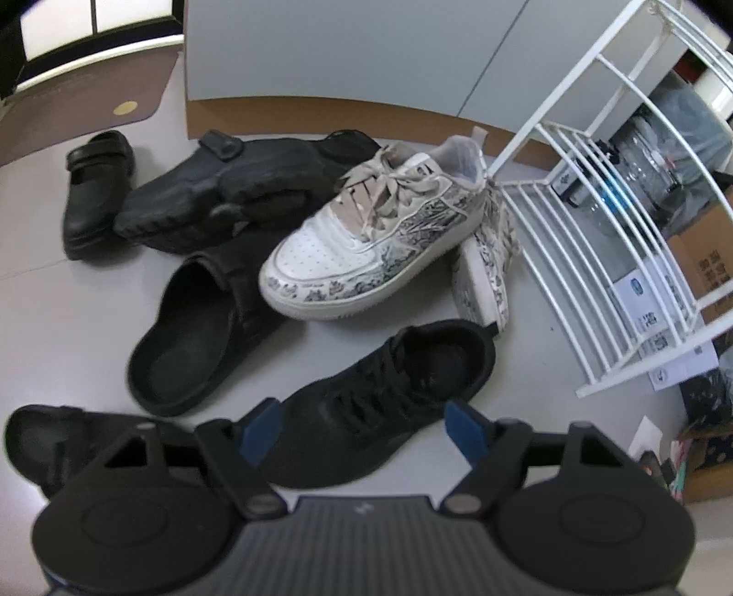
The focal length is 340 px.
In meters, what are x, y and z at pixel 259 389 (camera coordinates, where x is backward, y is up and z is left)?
(-0.365, -0.075, 0.118)

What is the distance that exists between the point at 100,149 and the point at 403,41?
47.3 cm

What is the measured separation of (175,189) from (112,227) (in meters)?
0.13

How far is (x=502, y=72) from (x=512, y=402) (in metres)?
0.57

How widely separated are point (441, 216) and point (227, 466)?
1.021 feet

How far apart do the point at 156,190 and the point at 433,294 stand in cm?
38.4

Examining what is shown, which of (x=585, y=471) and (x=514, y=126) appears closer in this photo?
(x=585, y=471)

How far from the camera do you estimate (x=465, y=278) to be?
400 mm

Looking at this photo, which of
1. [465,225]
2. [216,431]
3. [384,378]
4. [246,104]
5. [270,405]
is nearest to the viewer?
[216,431]

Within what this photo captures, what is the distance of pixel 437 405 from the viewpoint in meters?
0.31

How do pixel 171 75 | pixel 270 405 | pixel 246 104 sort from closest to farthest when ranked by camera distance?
pixel 270 405 < pixel 246 104 < pixel 171 75

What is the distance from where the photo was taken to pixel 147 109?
486 mm

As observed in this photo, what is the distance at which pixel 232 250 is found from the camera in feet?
1.05

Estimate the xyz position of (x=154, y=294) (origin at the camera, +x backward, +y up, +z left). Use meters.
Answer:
(-0.371, 0.035, 0.266)

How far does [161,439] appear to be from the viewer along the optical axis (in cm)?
8.0

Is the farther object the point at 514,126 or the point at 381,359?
the point at 514,126

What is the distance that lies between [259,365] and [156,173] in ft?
1.21

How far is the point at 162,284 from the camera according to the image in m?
0.38

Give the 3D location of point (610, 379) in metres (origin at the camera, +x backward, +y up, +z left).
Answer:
(-0.430, -0.091, -0.388)

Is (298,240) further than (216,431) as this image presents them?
Yes

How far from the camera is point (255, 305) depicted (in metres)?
0.32

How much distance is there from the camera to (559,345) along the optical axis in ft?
1.72

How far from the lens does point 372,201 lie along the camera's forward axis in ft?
0.99
